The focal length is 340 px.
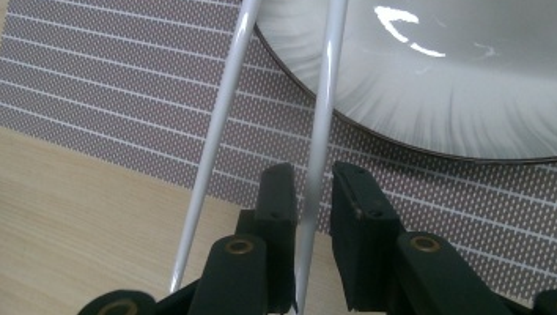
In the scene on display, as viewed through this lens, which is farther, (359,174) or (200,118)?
(200,118)

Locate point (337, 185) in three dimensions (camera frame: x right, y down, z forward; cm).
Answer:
(1.6, 0.7, 9.1)

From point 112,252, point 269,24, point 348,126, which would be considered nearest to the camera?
point 269,24

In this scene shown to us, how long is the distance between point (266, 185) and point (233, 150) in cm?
7.5

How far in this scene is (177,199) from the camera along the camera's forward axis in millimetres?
169

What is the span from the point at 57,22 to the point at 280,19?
0.135 meters

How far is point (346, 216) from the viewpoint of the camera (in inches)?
3.25

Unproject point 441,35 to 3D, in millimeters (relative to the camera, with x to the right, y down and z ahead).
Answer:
(63, -47, 131)

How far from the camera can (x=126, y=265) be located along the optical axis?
0.177m

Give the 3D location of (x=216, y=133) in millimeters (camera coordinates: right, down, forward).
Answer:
(-22, -9, 122)

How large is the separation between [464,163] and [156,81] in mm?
146

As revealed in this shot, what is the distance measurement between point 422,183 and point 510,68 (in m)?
0.053

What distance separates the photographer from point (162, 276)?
0.561ft

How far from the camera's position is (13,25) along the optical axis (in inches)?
7.68

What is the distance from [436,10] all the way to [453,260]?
0.349ft

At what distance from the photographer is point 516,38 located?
4.87 inches

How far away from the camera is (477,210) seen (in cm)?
13.4

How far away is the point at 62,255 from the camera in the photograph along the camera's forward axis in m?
0.188

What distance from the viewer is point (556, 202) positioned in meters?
0.127

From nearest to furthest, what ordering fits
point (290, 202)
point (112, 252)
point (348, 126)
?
point (290, 202) → point (348, 126) → point (112, 252)

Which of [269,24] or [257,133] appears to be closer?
[269,24]

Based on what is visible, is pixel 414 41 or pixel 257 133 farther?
pixel 257 133

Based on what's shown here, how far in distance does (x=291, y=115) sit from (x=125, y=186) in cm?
9.5
